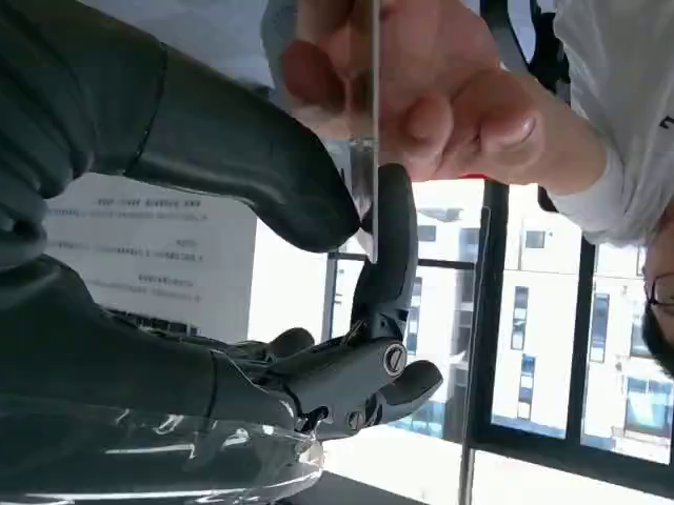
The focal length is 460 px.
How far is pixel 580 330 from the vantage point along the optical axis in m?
2.75

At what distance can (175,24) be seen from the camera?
234.9 cm

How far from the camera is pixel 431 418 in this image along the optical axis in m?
3.24

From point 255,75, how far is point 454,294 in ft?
6.58

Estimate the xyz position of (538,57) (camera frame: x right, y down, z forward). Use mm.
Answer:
(452, -438, 994)

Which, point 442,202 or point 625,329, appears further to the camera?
point 442,202

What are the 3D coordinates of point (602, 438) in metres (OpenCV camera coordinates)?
(1.598, 1.119, 2.623)

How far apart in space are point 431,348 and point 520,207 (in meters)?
1.20

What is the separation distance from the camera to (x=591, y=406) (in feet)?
8.79

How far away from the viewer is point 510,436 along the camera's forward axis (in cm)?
289.7

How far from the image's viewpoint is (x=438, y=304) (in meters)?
3.33

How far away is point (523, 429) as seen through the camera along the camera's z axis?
2.87m

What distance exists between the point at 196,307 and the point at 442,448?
77.80 inches

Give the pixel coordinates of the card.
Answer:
(376, 158)

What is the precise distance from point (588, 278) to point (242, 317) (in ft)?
7.19

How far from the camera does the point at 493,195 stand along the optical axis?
10.373 ft
